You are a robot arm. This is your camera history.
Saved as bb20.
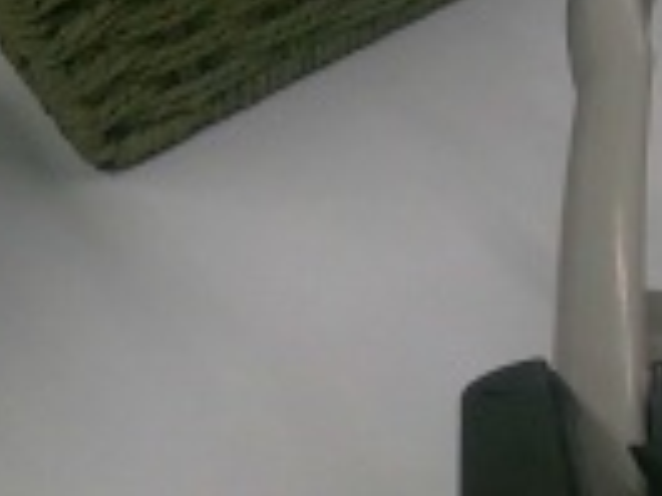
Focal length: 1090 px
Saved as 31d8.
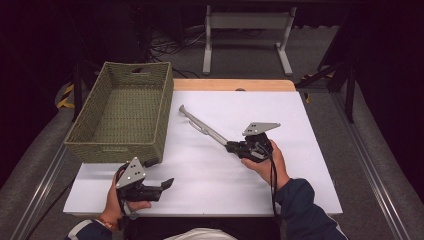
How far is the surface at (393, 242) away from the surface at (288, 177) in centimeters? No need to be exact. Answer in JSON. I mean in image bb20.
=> {"answer_cm": 4}
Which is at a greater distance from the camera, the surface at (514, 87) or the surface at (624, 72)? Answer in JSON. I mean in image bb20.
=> {"answer": "surface at (514, 87)"}
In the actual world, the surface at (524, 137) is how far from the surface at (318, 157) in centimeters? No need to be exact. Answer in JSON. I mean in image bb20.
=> {"answer_cm": 5}
